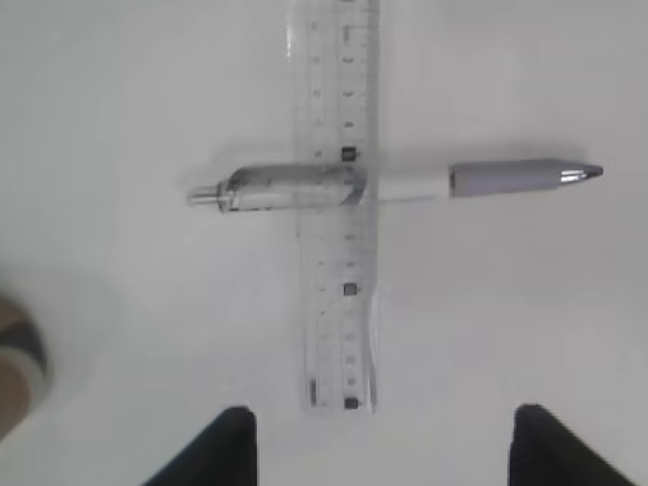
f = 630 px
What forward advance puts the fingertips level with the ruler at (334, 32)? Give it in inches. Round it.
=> 5 in
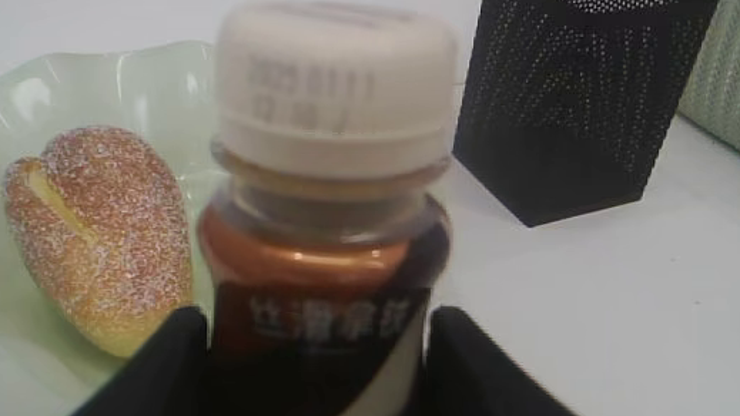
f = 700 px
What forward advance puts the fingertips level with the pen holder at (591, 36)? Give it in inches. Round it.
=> 7 in
